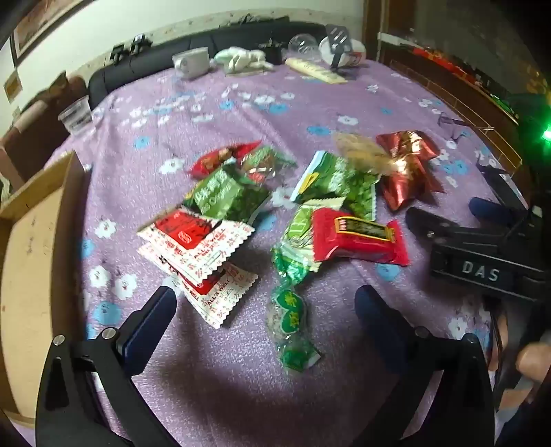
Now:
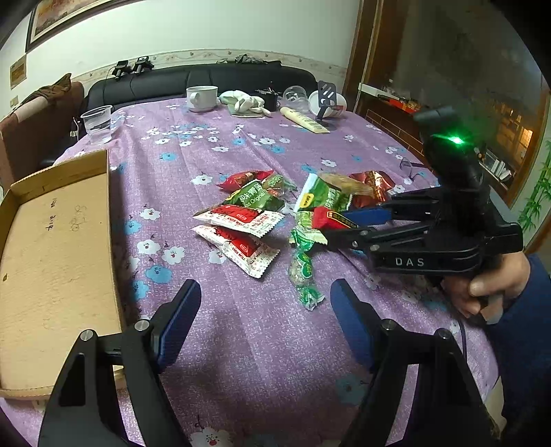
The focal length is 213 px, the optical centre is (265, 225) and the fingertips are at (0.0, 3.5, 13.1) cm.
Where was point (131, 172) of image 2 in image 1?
[96, 173]
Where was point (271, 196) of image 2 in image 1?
[244, 187]
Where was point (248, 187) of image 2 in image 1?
[211, 177]
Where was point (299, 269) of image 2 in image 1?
[278, 321]
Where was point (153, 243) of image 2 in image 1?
[103, 271]
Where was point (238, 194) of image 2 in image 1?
[196, 191]
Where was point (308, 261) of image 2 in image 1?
[293, 306]
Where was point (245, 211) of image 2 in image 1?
[192, 226]
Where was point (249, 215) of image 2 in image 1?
[197, 232]
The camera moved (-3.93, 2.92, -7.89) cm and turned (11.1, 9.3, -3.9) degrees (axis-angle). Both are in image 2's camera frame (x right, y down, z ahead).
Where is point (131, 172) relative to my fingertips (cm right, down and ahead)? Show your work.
Match in image 1: (96, 173)
Lens distortion: too large to triangulate
Depth ≈ 24.0 cm
Right of the camera ≈ -18.0 cm
Down from the camera ≈ -7.2 cm
From the fingertips = (right, down, depth) − fingertips = (-18.0, -7.2, 24.0) − (0.0, 3.5, 13.1) = (-18.0, -10.7, 10.9) cm
Between the fingers? no
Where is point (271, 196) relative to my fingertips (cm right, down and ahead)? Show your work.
Match in image 1: (244, 187)
Lens distortion: small
Without the rotation = (244, 187) rotated by (-11.1, -9.3, 3.9) degrees = (210, 226)
Shift in x = 210 − 271 = -61 px
Pixels from centre = 210 − 265 = -55 px
Depth = (focal length × move right − pixels from centre × move ahead) / shift = (213 × (-3.93) − (-55) × (-7.89)) / (-61) = (-837.09 − 433.95) / (-61) = -1271.04 / (-61) = 20.8 cm
Right of the camera = (x − centre x) × depth / focal length = (271 − 265) × 20.8 / 213 = 0.6 cm
Down from the camera = (y − centre y) × depth / focal length = (196 − 225) × 20.8 / 213 = -2.8 cm
From the fingertips = (right, down, depth) − fingertips = (0.6, -2.8, 20.8) − (0.0, 3.5, 13.1) = (0.6, -6.3, 7.7) cm
Between the fingers? no
